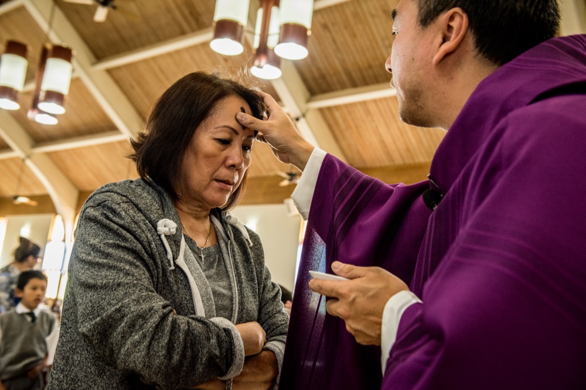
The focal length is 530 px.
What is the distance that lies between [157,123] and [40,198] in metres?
15.9

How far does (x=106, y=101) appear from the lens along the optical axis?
11.0 metres

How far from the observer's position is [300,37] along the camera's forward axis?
5.02 metres

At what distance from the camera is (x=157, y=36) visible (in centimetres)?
1010

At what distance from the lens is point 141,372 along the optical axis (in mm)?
1267

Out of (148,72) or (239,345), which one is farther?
(148,72)

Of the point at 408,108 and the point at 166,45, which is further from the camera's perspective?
the point at 166,45

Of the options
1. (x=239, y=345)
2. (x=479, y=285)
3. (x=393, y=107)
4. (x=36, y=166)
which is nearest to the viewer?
(x=479, y=285)

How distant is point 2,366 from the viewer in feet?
13.4

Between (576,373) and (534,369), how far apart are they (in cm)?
6

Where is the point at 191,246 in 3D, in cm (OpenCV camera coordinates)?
(-32, 16, 166)

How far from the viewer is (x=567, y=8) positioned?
19.7ft

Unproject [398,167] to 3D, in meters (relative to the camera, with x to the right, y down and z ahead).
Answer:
(2.05, -0.53, 10.41)

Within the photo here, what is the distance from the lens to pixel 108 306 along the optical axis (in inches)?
51.3

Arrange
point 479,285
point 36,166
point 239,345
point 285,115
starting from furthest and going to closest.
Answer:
point 36,166 > point 285,115 > point 239,345 > point 479,285

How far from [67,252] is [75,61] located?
630 centimetres

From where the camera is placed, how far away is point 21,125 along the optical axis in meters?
13.7

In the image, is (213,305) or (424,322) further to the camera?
(213,305)

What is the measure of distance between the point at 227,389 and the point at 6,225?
687 inches

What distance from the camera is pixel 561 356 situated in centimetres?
70

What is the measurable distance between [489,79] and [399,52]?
0.39 m

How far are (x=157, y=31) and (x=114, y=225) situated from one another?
9.39m

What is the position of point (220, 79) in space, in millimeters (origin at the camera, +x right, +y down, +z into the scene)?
(-252, -401, 1860)
